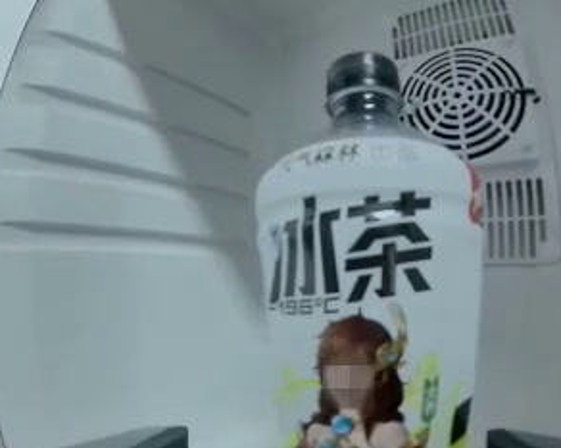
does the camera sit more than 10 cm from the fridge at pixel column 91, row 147 Yep
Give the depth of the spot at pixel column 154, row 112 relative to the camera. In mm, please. It's about 206 mm away.
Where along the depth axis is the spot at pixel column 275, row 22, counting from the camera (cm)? 27.3 cm from the camera.
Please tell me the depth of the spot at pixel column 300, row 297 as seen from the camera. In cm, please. The spot at pixel column 300, row 297 sits about 7.8 cm away.
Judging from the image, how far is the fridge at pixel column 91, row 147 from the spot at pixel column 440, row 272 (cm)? About 20.1 cm, straight-line.
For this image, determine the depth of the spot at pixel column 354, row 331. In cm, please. Its depth is about 6.9 cm.
